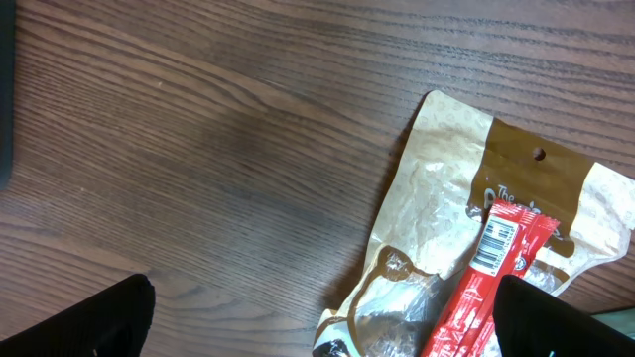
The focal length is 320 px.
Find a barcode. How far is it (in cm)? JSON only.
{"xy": [499, 233], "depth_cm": 17.7}
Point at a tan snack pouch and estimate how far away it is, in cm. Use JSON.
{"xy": [474, 160], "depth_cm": 19.4}
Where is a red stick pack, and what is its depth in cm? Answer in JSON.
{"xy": [519, 229], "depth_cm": 17.5}
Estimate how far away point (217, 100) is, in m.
0.209
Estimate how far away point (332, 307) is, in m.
0.244
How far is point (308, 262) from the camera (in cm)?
23.5
